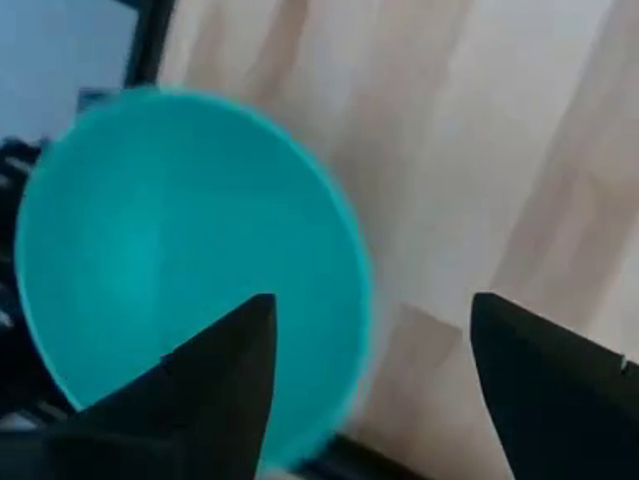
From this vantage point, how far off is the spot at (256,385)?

approximately 8.4 centimetres

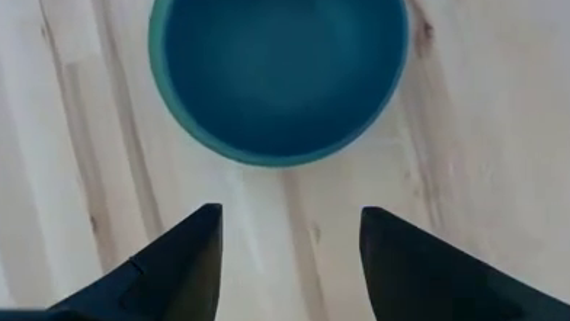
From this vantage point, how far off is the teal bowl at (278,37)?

approximately 33.5 centimetres

